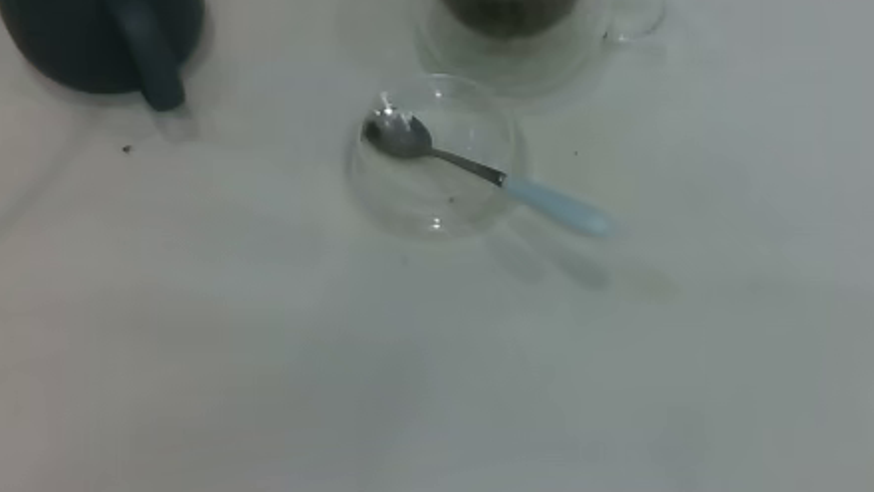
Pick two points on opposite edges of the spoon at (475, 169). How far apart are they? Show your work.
Physical size ≈ 12.9 cm
Edges: (368, 120), (610, 231)
Size in the image = sqrt((610 - 368)^2 + (231 - 120)^2) = 266 px
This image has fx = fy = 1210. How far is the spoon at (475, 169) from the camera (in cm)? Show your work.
Depth = focal length * physical size / size in the image = 1210 * 12.9 / 266 = 58.7 cm
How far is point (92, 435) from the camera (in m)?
0.50
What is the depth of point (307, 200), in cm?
56.3
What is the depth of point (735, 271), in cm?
54.7
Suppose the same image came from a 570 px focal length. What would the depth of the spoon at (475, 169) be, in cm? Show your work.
Depth = focal length * physical size / size in the image = 570 * 12.9 / 266 = 27.6 cm
